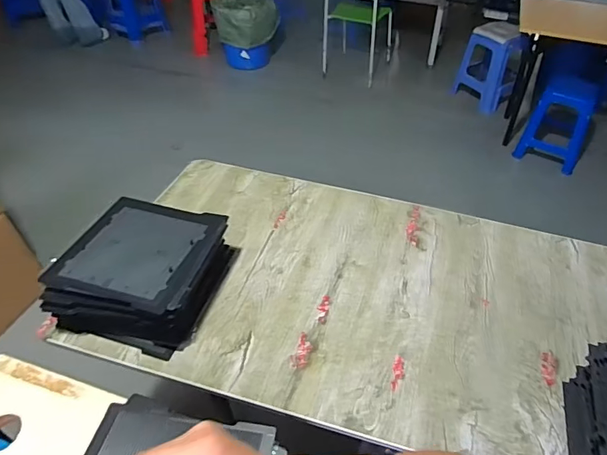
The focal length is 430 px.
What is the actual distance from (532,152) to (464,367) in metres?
1.949

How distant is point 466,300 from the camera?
0.851 metres

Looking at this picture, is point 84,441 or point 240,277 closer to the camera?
point 84,441

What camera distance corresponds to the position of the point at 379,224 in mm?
1003

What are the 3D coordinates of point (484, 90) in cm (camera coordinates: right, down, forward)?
(112.3, -84.6, 254.3)

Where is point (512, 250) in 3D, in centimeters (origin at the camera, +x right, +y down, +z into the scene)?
(48.2, 5.2, 94.1)

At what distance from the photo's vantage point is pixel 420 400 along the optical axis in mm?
715

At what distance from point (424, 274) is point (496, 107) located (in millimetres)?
2074

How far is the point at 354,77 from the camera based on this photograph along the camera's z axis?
110.24 inches

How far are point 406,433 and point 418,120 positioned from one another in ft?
7.679

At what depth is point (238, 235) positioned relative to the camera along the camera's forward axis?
3.250ft

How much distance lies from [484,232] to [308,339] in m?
0.495

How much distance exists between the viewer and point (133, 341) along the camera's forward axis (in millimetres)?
816

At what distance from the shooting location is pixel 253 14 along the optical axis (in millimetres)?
2573

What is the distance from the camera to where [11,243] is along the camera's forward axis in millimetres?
1502

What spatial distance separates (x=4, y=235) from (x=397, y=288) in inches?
49.82

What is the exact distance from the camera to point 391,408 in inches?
27.86

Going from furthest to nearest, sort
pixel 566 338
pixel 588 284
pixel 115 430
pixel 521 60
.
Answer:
pixel 521 60 > pixel 588 284 > pixel 566 338 > pixel 115 430

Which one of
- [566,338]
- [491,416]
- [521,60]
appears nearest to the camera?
[491,416]

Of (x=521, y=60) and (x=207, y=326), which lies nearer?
(x=207, y=326)

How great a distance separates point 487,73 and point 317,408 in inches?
93.99

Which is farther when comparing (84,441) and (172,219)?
(172,219)

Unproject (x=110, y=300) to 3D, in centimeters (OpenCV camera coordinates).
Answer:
(-31.2, 11.9, 75.9)
